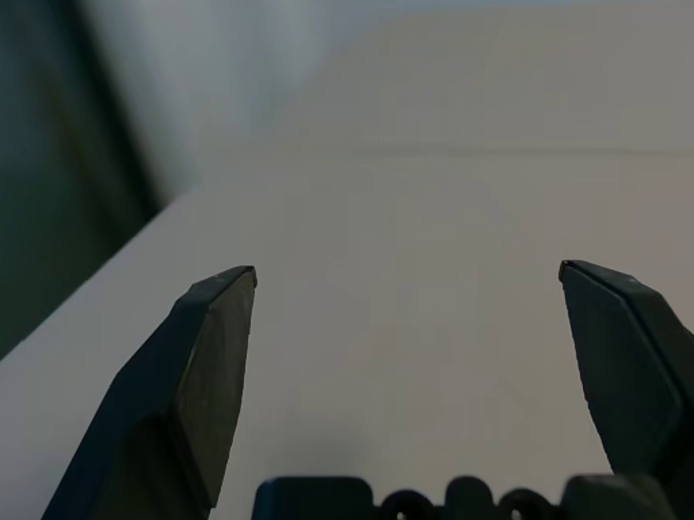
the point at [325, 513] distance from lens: 6 cm
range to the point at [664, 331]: 8 cm
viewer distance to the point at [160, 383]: 8 cm
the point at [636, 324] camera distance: 8 cm
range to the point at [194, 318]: 9 cm
